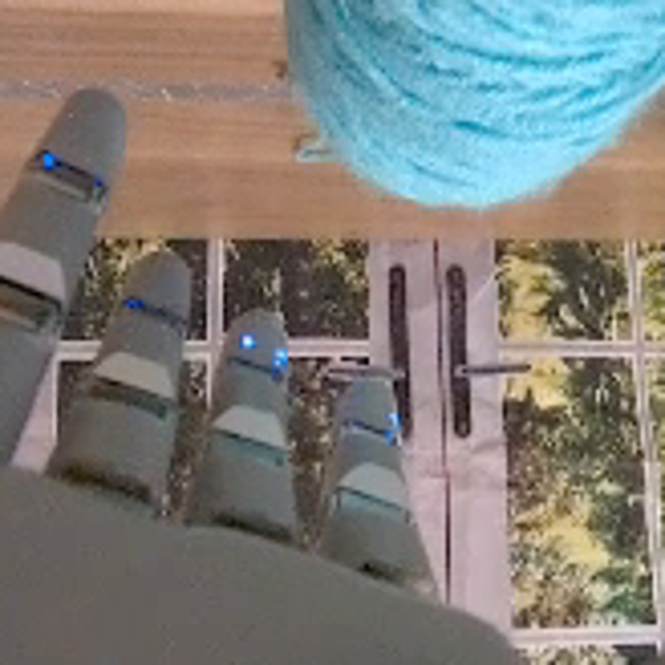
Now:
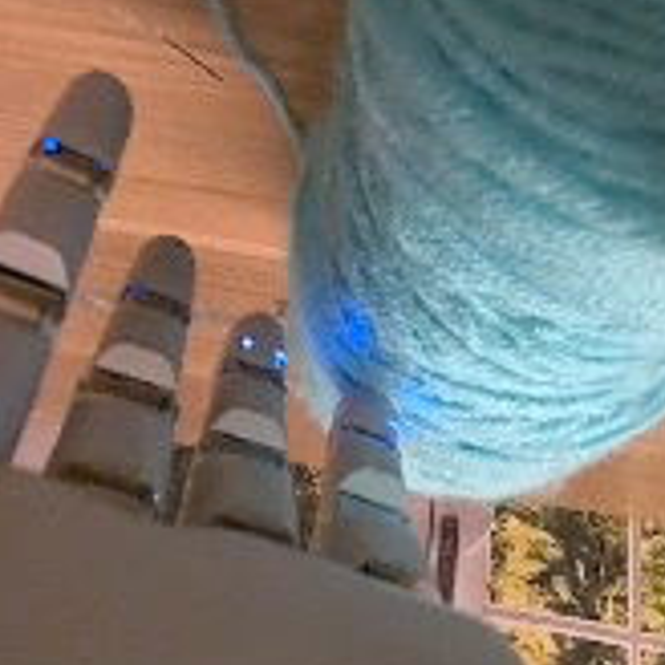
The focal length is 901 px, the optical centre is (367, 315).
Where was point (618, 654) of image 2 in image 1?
[624, 366]
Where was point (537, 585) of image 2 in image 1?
[545, 316]
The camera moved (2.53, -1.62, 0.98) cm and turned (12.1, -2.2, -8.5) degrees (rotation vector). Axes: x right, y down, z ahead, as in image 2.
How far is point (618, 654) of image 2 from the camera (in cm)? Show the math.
Same point in image 1: (624, 366)
Lens distortion: small, but non-square pixels can throw off triangulation
Estimated depth ≈ 67.0 cm
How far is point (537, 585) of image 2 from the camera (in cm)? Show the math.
Same point in image 1: (545, 316)
Lens distortion: small, but non-square pixels can throw off triangulation
Estimated depth ≈ 68.0 cm
